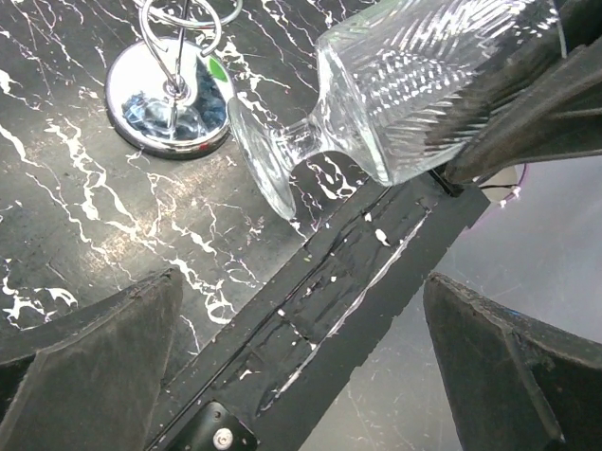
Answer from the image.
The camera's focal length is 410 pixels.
Operator: I'd like the distance from the camera to the surface at <366, 97>. Use metres.
Robot: 0.14
Operator: How far off is the surface at <600, 271> from whoever took this picture in metres?
Robot: 0.66
Operator: Estimate the distance between the camera and the surface at <414, 46>. Use metres.
Robot: 0.14
